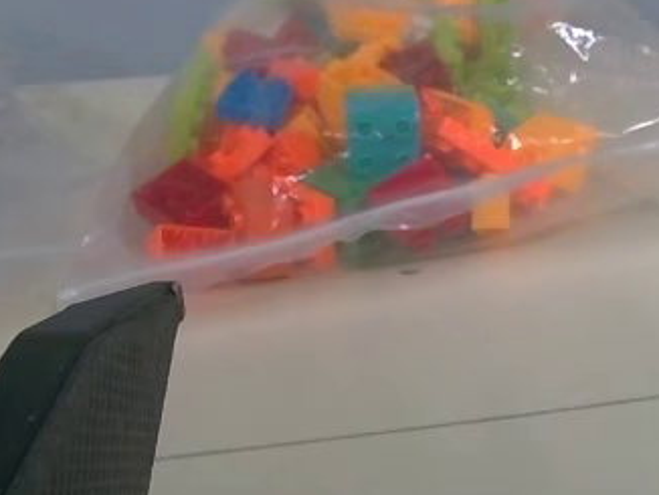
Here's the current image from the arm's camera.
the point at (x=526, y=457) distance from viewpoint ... 23 cm.
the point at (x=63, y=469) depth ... 7 cm.
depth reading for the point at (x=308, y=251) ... 32 cm.
